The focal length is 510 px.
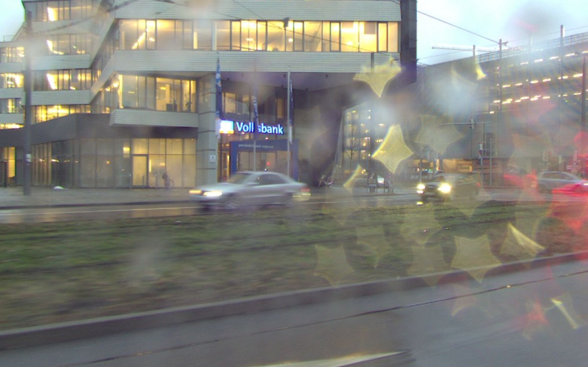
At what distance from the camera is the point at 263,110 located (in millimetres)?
44547

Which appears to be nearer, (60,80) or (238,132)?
(238,132)

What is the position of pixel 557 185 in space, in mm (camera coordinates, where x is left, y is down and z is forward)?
(-19238, 133, 38509)

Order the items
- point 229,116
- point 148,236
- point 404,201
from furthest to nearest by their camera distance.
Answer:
point 229,116 → point 404,201 → point 148,236

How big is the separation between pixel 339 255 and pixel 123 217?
25.8 feet

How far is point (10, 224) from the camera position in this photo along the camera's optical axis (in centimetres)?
1178

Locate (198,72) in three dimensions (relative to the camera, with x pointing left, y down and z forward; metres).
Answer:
(7.34, -8.16, 38.34)

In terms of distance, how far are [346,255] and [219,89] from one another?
19.1m

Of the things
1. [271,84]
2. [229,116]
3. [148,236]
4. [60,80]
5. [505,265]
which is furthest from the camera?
[60,80]

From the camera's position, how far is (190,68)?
36861 mm

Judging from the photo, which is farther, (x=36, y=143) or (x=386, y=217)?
(x=36, y=143)

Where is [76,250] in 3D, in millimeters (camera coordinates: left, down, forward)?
(3631, 1072, 8301)

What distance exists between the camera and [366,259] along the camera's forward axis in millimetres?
7704

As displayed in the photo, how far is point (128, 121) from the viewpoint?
123ft

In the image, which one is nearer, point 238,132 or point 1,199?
point 1,199

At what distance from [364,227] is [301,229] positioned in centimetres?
154

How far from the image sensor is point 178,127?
38964 millimetres

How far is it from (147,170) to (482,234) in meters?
32.5

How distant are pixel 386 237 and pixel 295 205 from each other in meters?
8.49

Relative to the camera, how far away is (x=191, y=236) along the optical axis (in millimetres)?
10243

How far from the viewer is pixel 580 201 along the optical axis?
22.7 metres

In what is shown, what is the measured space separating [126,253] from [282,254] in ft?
8.42

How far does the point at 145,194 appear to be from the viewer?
21.6 m
